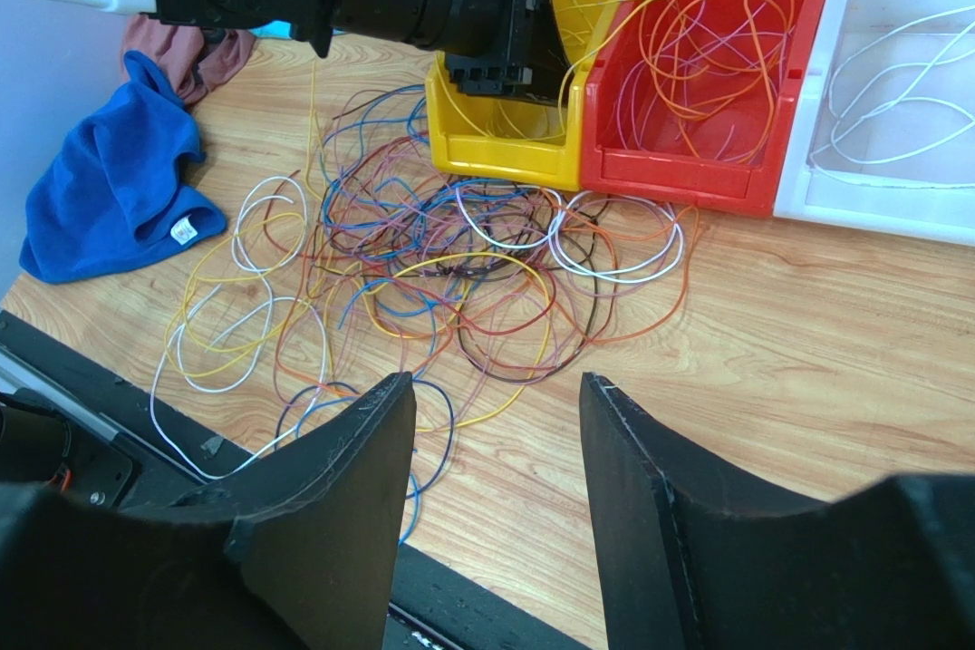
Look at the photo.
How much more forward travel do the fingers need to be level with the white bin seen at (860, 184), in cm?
17.2cm
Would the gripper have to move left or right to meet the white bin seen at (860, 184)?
right
